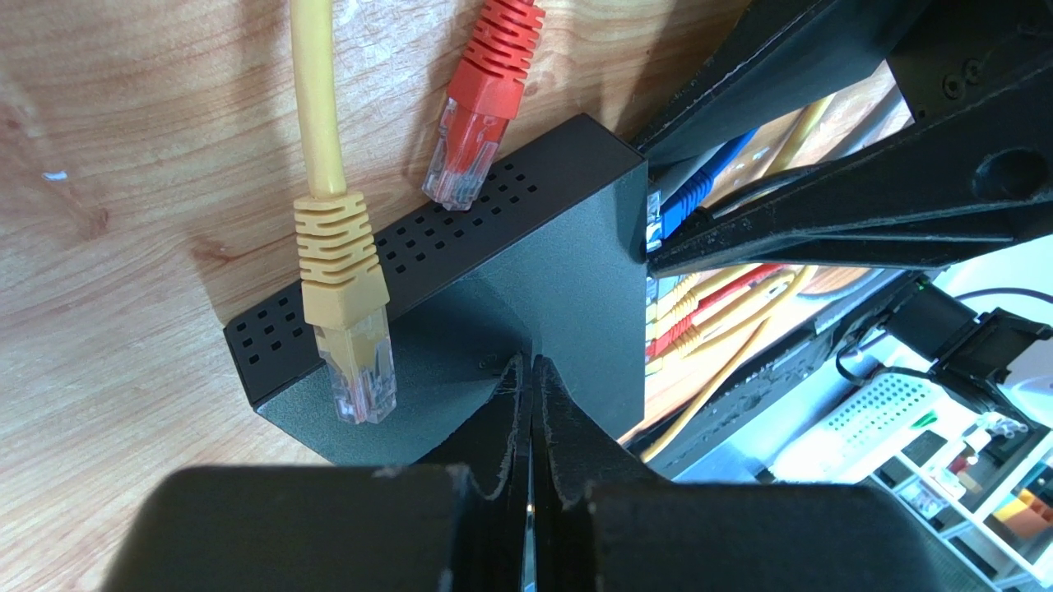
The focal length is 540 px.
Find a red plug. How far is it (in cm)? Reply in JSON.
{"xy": [484, 91], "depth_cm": 10.4}
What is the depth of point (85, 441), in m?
0.116
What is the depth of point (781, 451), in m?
0.871
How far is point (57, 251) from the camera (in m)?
0.089
